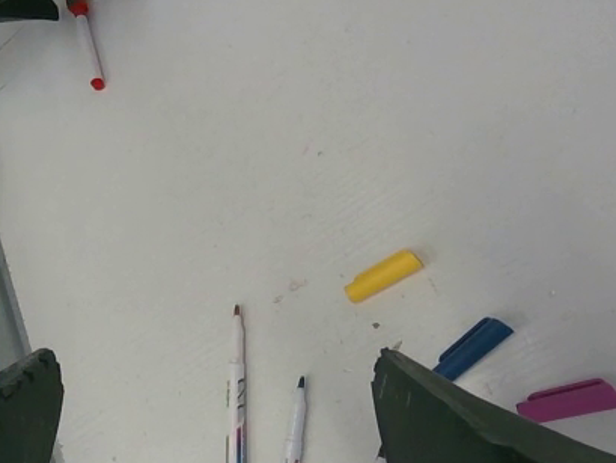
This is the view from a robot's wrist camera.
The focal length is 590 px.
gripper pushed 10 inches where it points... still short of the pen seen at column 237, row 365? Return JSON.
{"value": false}

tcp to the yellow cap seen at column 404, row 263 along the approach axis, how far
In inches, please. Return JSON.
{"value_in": 5.0}

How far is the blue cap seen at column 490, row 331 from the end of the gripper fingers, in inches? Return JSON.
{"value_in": 7.3}

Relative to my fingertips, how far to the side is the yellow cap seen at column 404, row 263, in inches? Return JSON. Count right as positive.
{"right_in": 3.8}

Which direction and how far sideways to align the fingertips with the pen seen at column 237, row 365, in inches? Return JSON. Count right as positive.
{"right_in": 0.4}

